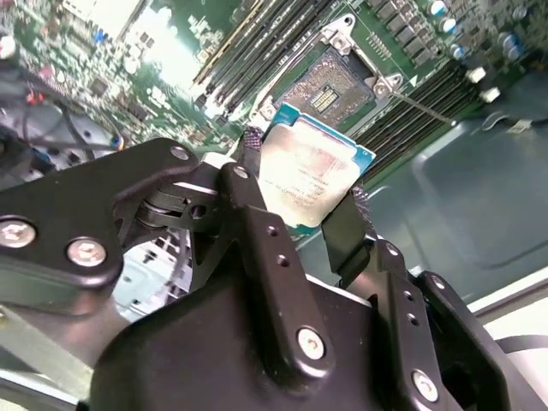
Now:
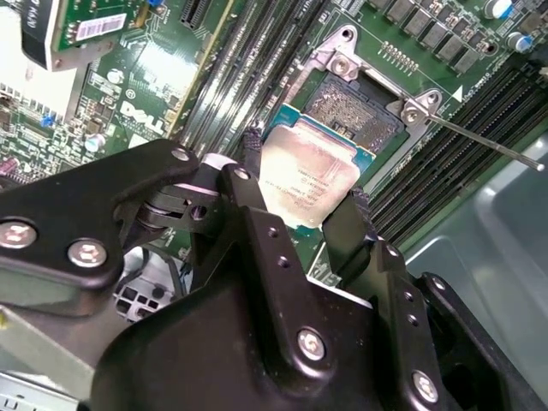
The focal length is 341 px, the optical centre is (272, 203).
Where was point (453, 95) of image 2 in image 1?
[410, 80]
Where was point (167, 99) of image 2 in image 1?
[202, 42]
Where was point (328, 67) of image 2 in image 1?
[330, 41]
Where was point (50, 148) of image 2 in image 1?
[88, 63]
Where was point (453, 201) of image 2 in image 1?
[397, 161]
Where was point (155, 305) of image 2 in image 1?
hidden
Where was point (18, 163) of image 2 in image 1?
[54, 71]
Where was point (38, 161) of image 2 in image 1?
[73, 72]
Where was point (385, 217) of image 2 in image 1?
hidden
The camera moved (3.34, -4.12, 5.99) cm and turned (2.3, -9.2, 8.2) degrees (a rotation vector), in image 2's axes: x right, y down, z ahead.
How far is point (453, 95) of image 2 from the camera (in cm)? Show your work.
Same point in image 1: (410, 80)
Lens distortion: small
Corrected for the turn = (410, 80) rotated by (-2.3, 9.2, -8.2) degrees = (456, 63)
Shift in y = 63 - 95 = -32 px
Pixels from centre = 63 - 203 = -140 px
Depth = (focal length * move down - pixels from centre * move ahead) / shift = (341 * (-4.12) - (-140) * 5.99) / (-32) = (-1404.92 - (-838.6)) / (-32) = -566.32 / (-32) = 17.7 cm
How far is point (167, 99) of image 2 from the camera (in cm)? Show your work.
Same point in image 1: (202, 42)
Lens distortion: small
Corrected for the turn = (202, 42) rotated by (-2.3, 9.2, -8.2) degrees = (238, 69)
Shift in x = 238 - 167 = 71 px
Pixels from centre = 238 - 272 = -34 px
Depth = (focal length * move right - pixels from centre * move ahead) / shift = (341 * 3.34 - (-34) * 5.99) / 71 = (1138.94 - (-203.66)) / 71 = 1342.6 / 71 = 18.9 cm
